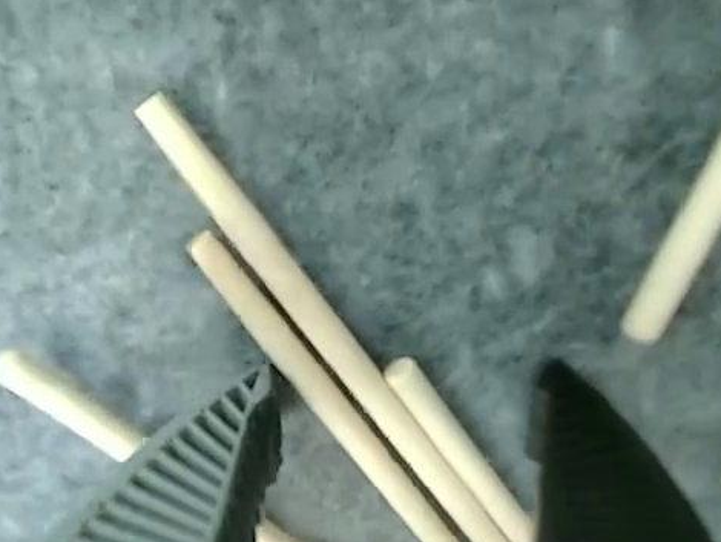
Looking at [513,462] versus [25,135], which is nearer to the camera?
[25,135]

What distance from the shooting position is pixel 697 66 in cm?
10.0

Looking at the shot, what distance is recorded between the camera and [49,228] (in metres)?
0.103

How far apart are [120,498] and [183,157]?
4.7 centimetres

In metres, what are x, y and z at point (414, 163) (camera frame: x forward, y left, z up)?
(0.103, -0.008, 0.016)

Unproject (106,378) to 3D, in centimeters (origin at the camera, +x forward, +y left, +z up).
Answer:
(11.4, 4.2, -1.8)

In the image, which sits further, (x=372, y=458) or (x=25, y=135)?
(x=372, y=458)

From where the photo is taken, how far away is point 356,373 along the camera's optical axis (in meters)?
0.114

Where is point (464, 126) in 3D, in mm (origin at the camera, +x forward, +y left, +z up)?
(101, -15, 21)

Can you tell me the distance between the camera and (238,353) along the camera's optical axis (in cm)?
11.4

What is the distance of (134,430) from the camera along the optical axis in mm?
118

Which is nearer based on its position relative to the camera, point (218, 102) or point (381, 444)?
point (218, 102)

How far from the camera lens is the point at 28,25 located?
0.297 ft

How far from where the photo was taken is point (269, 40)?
94mm

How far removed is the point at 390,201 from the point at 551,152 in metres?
0.025

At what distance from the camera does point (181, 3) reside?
0.091 m

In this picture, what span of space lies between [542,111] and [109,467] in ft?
0.308

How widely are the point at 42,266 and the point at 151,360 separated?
0.023m

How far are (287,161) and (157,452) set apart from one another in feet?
0.149

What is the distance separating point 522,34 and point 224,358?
2.65 inches

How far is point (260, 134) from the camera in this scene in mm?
99
